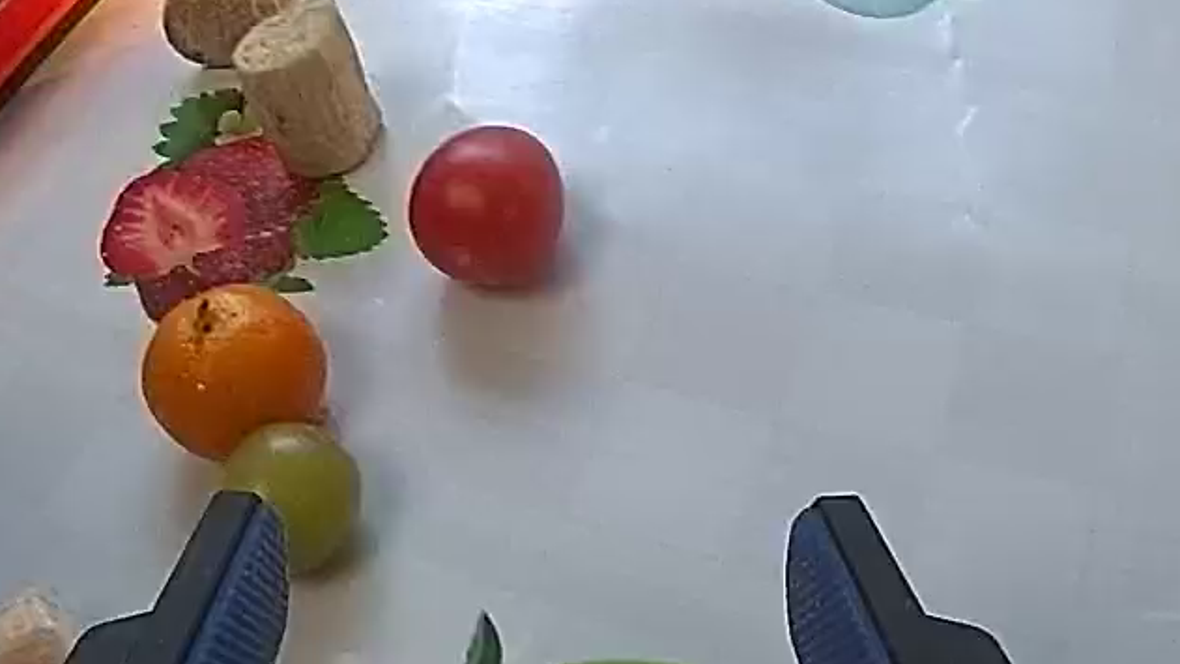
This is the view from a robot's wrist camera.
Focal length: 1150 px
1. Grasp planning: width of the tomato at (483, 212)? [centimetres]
3.0
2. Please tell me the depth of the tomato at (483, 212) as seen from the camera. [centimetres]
22.4
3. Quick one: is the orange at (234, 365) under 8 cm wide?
Yes.
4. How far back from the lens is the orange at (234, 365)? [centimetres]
20.5
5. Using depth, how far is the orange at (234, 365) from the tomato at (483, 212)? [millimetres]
56
